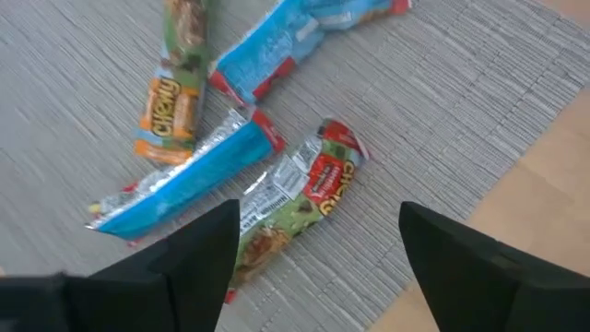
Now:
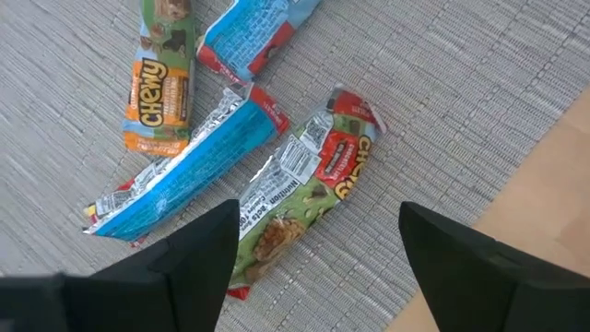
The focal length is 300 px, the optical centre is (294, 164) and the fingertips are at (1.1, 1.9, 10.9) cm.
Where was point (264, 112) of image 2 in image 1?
[263, 133]
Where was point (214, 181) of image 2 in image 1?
[211, 190]
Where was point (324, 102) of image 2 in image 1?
[316, 129]
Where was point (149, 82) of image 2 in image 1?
[164, 97]
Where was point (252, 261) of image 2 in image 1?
[239, 265]
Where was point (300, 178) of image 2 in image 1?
[290, 194]
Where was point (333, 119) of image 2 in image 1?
[322, 143]
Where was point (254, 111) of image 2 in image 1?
[255, 131]
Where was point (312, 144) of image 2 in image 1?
[303, 164]
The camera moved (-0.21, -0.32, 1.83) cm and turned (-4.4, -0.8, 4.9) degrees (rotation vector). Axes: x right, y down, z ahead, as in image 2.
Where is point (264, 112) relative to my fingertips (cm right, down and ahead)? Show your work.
In image 1: (263, 133)
Lens distortion: small
Corrected for the turn = (263, 133) rotated by (4.4, 0.8, -4.9) degrees = (263, 112)
Parallax in x = 263 − 264 = -1 px, too small to triangulate
Estimated depth ≈ 14.9 cm
Right of the camera = (x − centre x) × depth / focal length = (264 − 294) × 14.9 / 300 = -1.5 cm
Down from the camera = (y − centre y) × depth / focal length = (112 − 164) × 14.9 / 300 = -2.6 cm
Offset = (right, down, depth) − fingertips = (-1.5, -2.6, 14.9) − (1.1, 1.9, 10.9) = (-2.6, -4.5, 4.0) cm
Is that point where the fingertips would close? no
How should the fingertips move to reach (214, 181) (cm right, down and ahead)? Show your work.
In image 1: (211, 190)
Lens distortion: small
Corrected for the turn = (211, 190) rotated by (4.4, 0.8, -4.9) degrees = (217, 174)
Parallax in y = 174 − 181 = -7 px, too small to triangulate
Estimated depth ≈ 16.1 cm
Right of the camera = (x − centre x) × depth / focal length = (214 − 294) × 16.1 / 300 = -4.3 cm
Down from the camera = (y − centre y) × depth / focal length = (181 − 164) × 16.1 / 300 = 0.9 cm
Offset = (right, down, depth) − fingertips = (-4.3, 0.9, 16.1) − (1.1, 1.9, 10.9) = (-5.4, -1.0, 5.2) cm
Is that point where the fingertips would close? no
